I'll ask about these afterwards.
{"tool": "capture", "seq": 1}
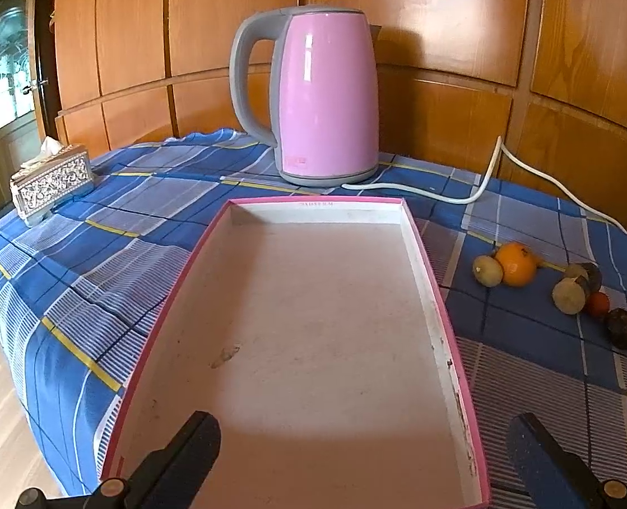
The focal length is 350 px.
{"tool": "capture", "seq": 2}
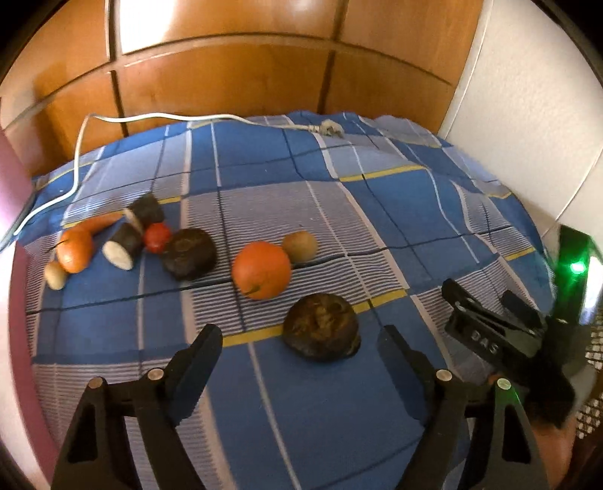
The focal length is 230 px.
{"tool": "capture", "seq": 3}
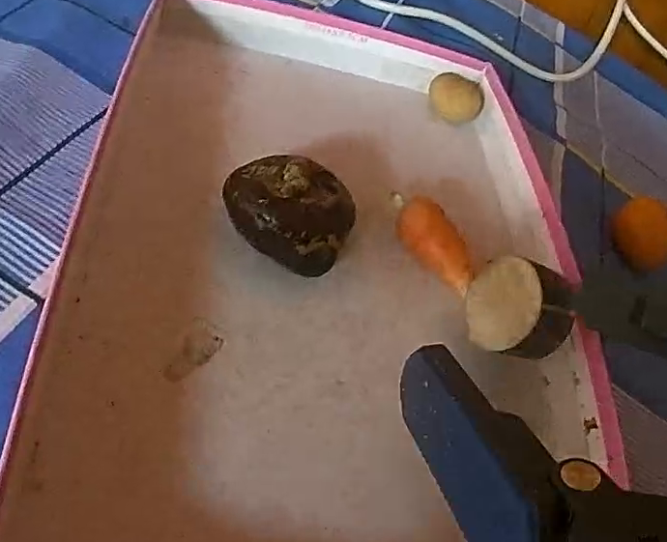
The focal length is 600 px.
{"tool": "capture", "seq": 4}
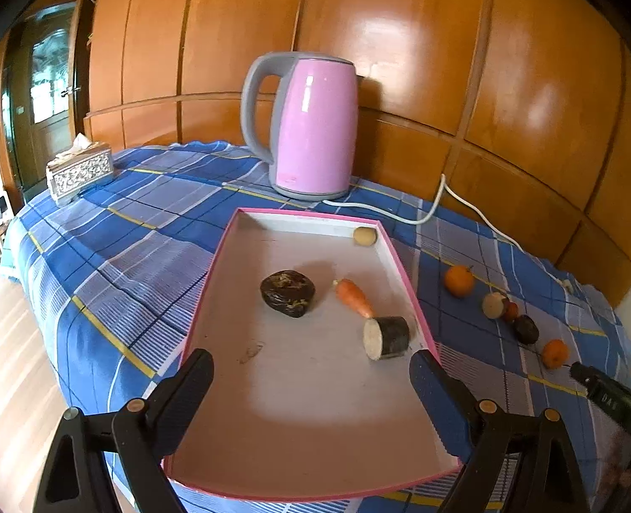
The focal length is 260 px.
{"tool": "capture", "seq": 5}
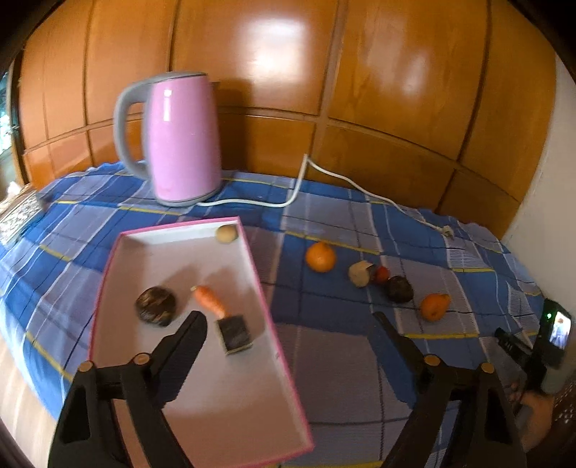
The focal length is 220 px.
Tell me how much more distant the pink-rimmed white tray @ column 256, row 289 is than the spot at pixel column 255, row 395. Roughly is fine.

Approximately 64mm.

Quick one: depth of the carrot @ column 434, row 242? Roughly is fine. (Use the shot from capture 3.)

233mm or so.

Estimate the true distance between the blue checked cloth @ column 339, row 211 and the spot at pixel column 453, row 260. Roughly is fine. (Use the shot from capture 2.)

It comes to 139mm.

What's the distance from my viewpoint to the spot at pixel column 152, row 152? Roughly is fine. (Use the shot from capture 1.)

Somewhere near 725mm.

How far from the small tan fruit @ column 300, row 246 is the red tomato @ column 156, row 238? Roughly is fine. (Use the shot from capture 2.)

About 115mm.

